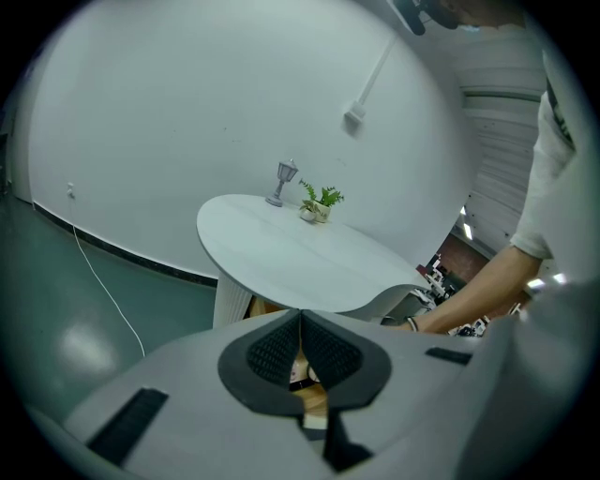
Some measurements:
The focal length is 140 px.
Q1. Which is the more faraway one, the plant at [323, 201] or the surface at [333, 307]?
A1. The plant at [323, 201]

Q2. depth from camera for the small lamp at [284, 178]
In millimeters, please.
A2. 524 millimeters

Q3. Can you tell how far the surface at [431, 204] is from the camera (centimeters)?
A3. 103.3 centimeters

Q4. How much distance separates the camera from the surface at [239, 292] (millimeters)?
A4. 326 millimeters

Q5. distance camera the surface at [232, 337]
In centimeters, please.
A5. 6.4 centimeters

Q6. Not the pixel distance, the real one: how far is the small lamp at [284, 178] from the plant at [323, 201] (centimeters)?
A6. 21.8 centimeters

